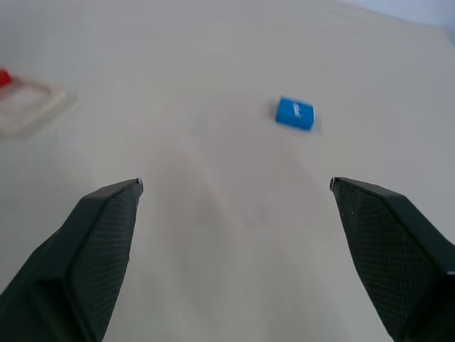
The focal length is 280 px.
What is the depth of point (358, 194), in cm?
8.5
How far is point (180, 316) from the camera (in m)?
0.125
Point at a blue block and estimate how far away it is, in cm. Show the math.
Position in the image: (293, 113)
Opposite edges: (278, 109), (314, 119)
Apparent size = √((314 − 278)² + (119 − 109)²) = 37 px
True size ≈ 3.1 cm
Depth = focal length × true size ÷ apparent size = 280 × 3.1 ÷ 37 = 23.5 cm
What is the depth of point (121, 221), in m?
0.083
